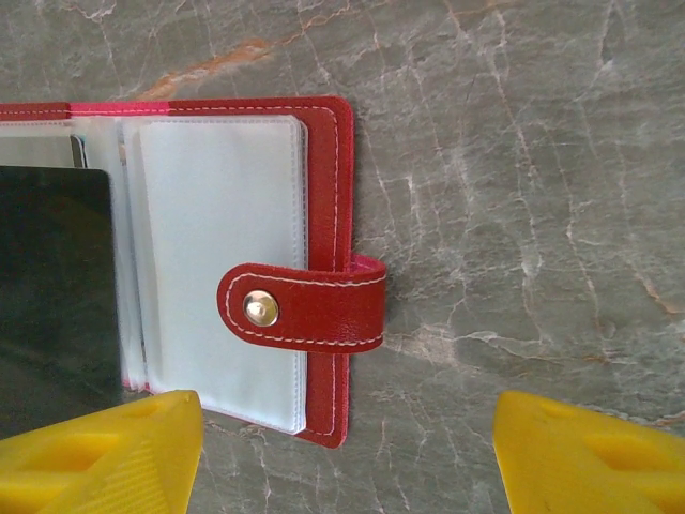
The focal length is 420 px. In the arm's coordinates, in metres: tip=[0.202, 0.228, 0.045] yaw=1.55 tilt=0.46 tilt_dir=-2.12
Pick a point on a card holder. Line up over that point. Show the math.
Card holder: at (182, 163)
Going straight down, the gripper lands at: (390, 352)
Offset right in the picture ≈ -0.062 m
Offset up in the picture ≈ 0.054 m
Picture right, in the arm's axes = (cos(yaw), sin(yaw)) = (cos(1.55), sin(1.55)) = (0.021, 1.000)
Picture up, in the arm's axes = (-sin(yaw), cos(yaw)) = (-1.000, 0.021)
Move = offset right * picture right + offset up * picture up = -0.062 * (0.021, 1.000) + 0.054 * (-1.000, 0.021) = (-0.055, -0.061) m
Goal = tip + move = (0.202, 0.228) + (-0.055, -0.061) = (0.147, 0.167) m
Length of the move = sqrt((-0.055)^2 + (-0.061)^2) = 0.082 m
Lined up before moving (within 0.02 m)? 0.082 >= 0.02, so no
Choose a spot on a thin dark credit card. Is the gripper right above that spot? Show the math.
Thin dark credit card: at (44, 326)
Going straight down, the gripper lands at: (390, 352)
Offset right in the picture ≈ -0.100 m
Offset up in the picture ≈ 0.005 m
Picture right, in the arm's axes = (cos(yaw), sin(yaw)) = (cos(1.55), sin(1.55)) = (0.021, 1.000)
Picture up, in the arm's axes = (-sin(yaw), cos(yaw)) = (-1.000, 0.021)
Move = offset right * picture right + offset up * picture up = -0.100 * (0.021, 1.000) + 0.005 * (-1.000, 0.021) = (-0.007, -0.100) m
Goal = tip + move = (0.202, 0.228) + (-0.007, -0.100) = (0.195, 0.128) m
Length of the move = sqrt((-0.007)^2 + (-0.100)^2) = 0.100 m
Lined up (within 0.02 m)? 0.100 >= 0.02, so no
